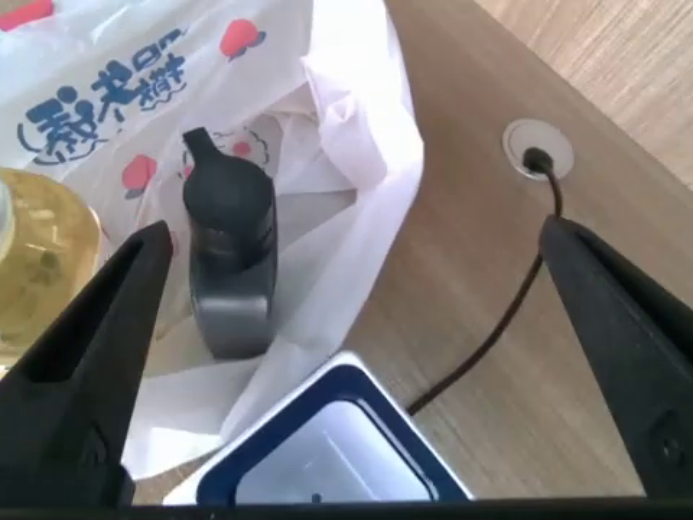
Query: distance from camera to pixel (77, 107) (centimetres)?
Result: It's roughly 24.0 cm from the lens.
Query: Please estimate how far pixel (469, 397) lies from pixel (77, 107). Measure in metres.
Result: Around 0.276 m, point to point.
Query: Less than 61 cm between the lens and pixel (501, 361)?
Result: yes
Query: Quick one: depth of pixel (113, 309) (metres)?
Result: About 0.087 m.
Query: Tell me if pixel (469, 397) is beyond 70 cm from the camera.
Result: no
